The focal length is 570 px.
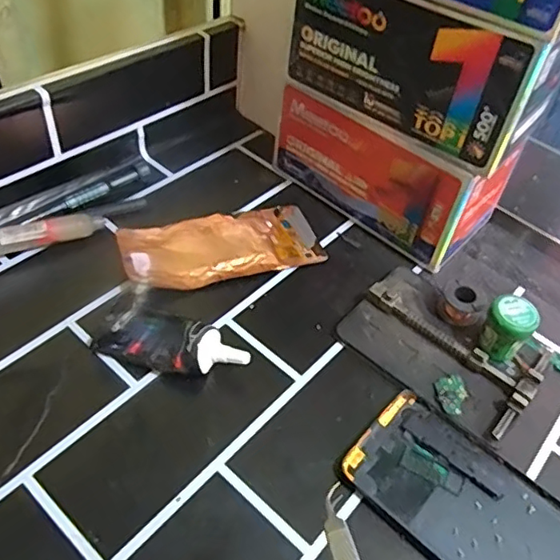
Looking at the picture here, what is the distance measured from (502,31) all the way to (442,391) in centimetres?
22.0

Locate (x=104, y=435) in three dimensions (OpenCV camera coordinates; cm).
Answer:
(-10.2, 9.0, 34.1)

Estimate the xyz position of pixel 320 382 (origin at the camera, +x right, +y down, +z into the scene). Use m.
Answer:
(0.027, 0.066, 0.375)

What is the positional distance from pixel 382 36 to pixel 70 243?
267 mm

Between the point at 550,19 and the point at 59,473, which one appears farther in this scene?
the point at 59,473

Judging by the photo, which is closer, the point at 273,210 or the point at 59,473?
the point at 59,473

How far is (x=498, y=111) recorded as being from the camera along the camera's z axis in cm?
34.2

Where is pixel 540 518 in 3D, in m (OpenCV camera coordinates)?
(0.148, 0.135, 0.325)

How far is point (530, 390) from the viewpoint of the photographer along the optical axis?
362 mm

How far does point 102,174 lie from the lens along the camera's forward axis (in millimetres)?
473

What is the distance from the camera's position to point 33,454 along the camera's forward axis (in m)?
0.33

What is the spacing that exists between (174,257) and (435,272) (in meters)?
0.20

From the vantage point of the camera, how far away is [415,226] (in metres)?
0.43

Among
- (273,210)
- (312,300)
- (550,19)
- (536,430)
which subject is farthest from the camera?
(273,210)

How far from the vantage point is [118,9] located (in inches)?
34.08

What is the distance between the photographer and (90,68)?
430 millimetres

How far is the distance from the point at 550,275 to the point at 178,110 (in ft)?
1.15

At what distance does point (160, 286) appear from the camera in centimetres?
40.6

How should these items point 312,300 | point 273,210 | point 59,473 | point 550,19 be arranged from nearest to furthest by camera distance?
point 550,19
point 59,473
point 312,300
point 273,210

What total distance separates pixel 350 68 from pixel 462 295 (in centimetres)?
17.8

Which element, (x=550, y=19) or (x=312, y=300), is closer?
(x=550, y=19)

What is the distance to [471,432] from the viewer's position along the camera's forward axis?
0.35 m
